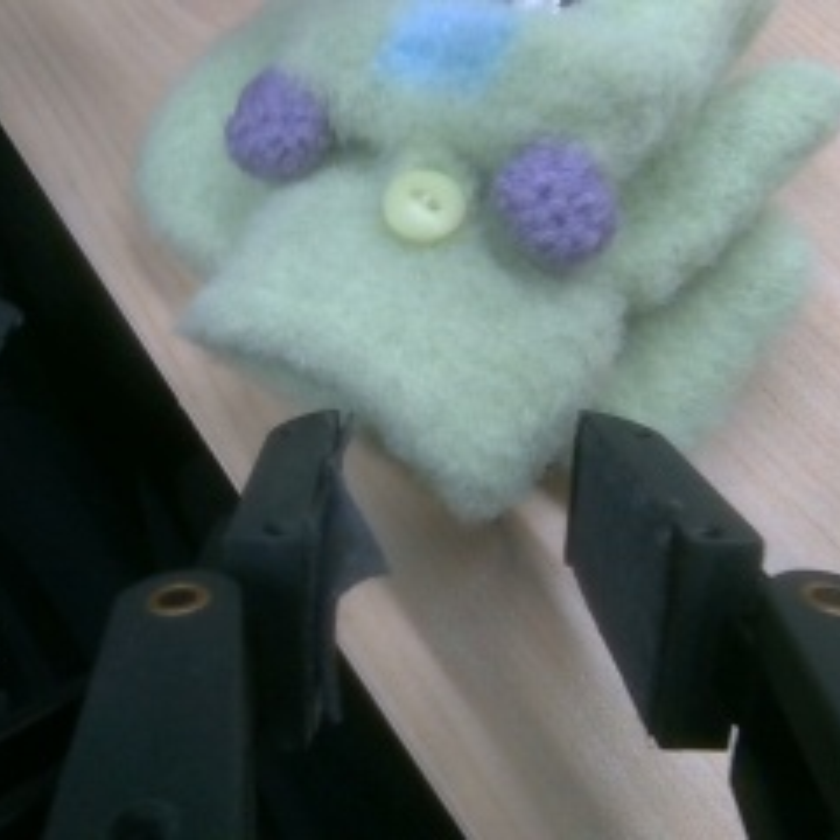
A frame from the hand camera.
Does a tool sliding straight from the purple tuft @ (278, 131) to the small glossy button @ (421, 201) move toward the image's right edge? yes
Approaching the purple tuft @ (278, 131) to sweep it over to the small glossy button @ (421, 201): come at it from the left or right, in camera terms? left
